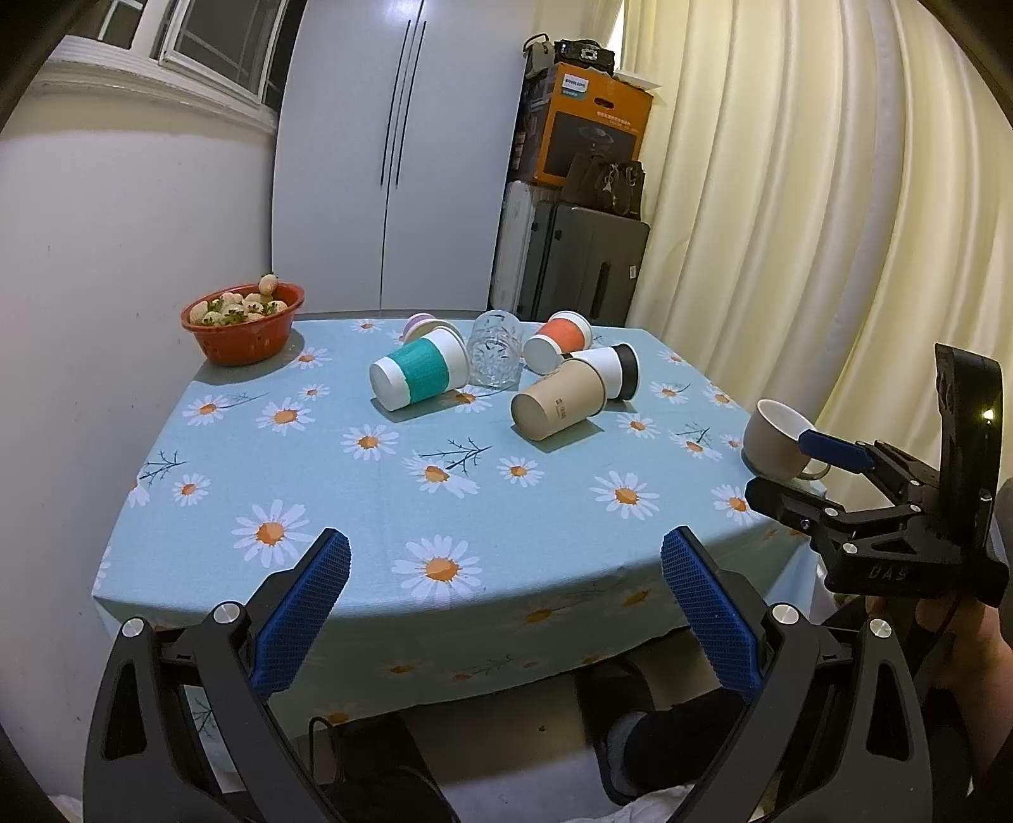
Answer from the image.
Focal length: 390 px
After a horizontal flip (left swapped with right), which half of the image would the beige mug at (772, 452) be in, right or left? -> Left.
If I drag the beige mug straight away from the teal-banded cup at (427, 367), which way does it move in the image, right or left? -> Right.
